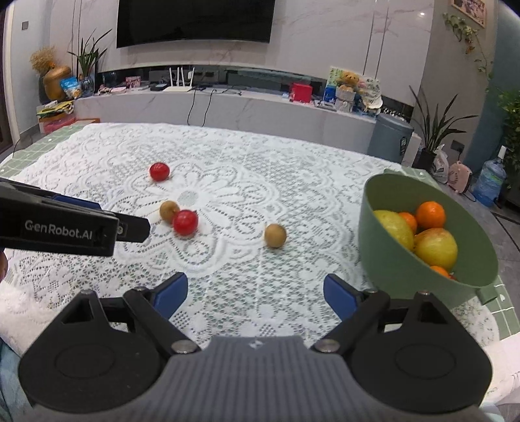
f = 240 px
Q1. After a quarter turn to the left, which edge would the brown fruit located at (168, 208) be closer to, the bottom or top?
Options: top | bottom
A1. bottom

Q2. If a scanner bar swept this photo starting at its right side, which would it pass over later, the orange fruit located at (430, 216) or the brown fruit located at (168, 208)?
Options: the orange fruit | the brown fruit
A2. the brown fruit

Q3. If the wrist camera were rolled a full turn about its viewing axis before the shot, which side of the orange fruit located at (430, 216) would the red fruit located at (185, 221) appear on, right or left?
Options: right | left
A3. left

